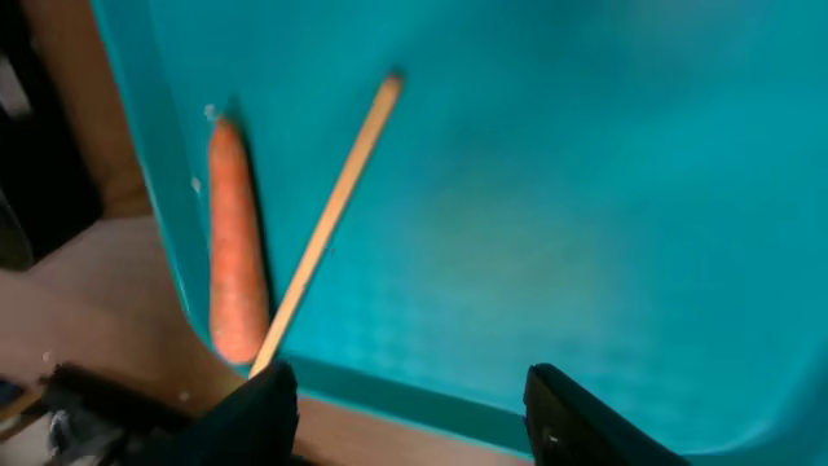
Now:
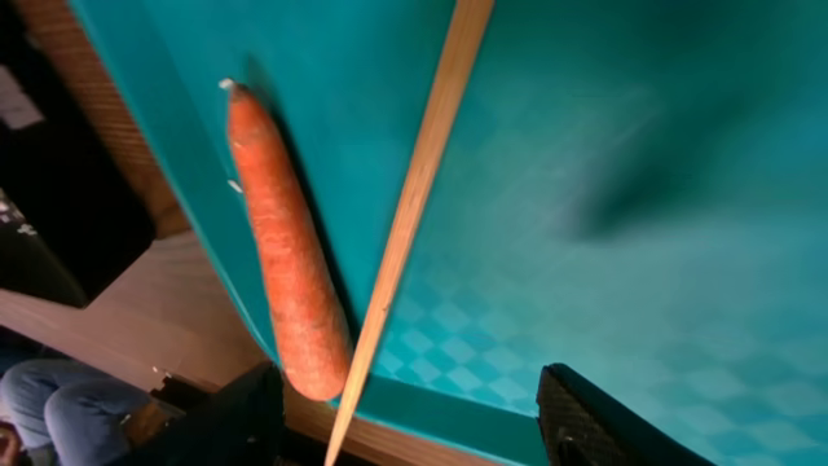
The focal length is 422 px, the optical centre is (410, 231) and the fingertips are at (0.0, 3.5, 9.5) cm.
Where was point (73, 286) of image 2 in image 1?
[26, 246]
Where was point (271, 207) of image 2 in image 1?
[230, 205]
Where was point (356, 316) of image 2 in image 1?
[276, 296]
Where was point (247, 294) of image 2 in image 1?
[188, 272]
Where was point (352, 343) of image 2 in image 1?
[270, 317]
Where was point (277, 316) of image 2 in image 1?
[217, 287]
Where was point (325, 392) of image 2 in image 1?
[243, 353]
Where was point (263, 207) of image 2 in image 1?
[224, 204]
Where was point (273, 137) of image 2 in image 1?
[240, 154]
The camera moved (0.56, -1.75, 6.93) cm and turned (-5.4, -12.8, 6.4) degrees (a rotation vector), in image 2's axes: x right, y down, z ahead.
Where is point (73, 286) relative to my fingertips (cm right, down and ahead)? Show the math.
Match in image 1: (26, 246)
Lens distortion: small
With the camera's turn undone = (26, 246) rotated by (5.4, 12.8, -6.4) degrees = (173, 238)
Disparity in x = 173 - 73 = 100 px
Pixels from centre = 173 - 410 = -237 px
Depth = (focal length × move right - pixels from centre × move ahead) / disparity = (422 × 0.56 - (-237) × 6.93) / 100 = (236.32 - (-1642.41)) / 100 = 1878.73 / 100 = 18.8 cm
Right of the camera ≈ -15.3 cm
Down from the camera ≈ 2.5 cm
From the fingertips = (right, down, depth) - fingertips = (-15.3, 2.5, 18.8) - (0.0, 3.5, 9.5) = (-15.3, -1.0, 9.3) cm
Between the fingers? no
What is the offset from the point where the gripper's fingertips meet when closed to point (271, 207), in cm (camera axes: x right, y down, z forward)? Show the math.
Match in image 1: (230, 205)
Lens distortion: small
With the camera's turn undone = (230, 205) rotated by (5.4, 12.8, -6.4) degrees = (328, 182)
Disparity in x = 328 - 271 = 57 px
Pixels from centre = 328 - 410 = -82 px
Depth = (focal length × move right - pixels from centre × move ahead) / disparity = (422 × 0.56 - (-82) × 6.93) / 57 = (236.32 - (-568.26)) / 57 = 804.58 / 57 = 14.1 cm
Right of the camera = (x - centre x) × depth / focal length = (271 - 410) × 14.1 / 422 = -4.6 cm
Down from the camera = (y - centre y) × depth / focal length = (207 - 231) × 14.1 / 422 = -0.8 cm
From the fingertips = (right, down, depth) - fingertips = (-4.6, -0.8, 14.1) - (0.0, 3.5, 9.5) = (-4.6, -4.3, 4.6) cm
Between the fingers? no
